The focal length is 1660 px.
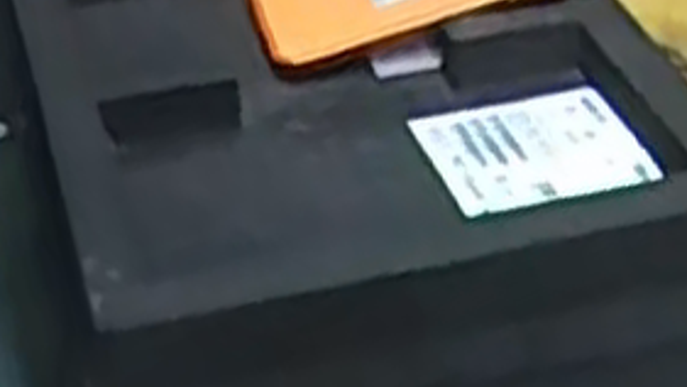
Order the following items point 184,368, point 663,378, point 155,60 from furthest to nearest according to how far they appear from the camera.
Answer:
point 155,60, point 663,378, point 184,368

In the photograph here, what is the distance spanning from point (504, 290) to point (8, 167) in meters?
0.284

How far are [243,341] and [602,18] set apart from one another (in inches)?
7.96

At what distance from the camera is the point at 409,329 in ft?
1.686

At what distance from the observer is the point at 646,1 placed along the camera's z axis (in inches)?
31.36

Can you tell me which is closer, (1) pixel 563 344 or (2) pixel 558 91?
(1) pixel 563 344

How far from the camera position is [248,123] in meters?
0.604

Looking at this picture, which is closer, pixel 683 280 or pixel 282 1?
pixel 683 280

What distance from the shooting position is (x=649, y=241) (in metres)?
0.523

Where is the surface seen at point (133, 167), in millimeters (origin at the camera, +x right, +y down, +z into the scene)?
(-71, -9, 564)

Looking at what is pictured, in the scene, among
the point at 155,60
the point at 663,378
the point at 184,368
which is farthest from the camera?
the point at 155,60

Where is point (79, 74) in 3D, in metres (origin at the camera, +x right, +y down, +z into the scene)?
(-0.095, -0.043, 0.595)

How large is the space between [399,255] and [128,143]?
119 millimetres

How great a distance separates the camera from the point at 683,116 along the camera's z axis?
551mm

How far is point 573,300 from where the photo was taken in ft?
1.725

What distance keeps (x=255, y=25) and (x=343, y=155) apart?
92 mm

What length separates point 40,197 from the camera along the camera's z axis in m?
0.726

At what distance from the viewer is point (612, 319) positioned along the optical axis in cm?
53.3

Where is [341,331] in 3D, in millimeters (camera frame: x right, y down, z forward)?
(-1, 42, 506)

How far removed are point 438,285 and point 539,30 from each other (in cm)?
14.7

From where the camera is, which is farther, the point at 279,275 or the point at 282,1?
the point at 282,1

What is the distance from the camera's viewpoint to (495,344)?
0.526 m

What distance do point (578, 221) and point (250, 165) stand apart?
0.403 feet
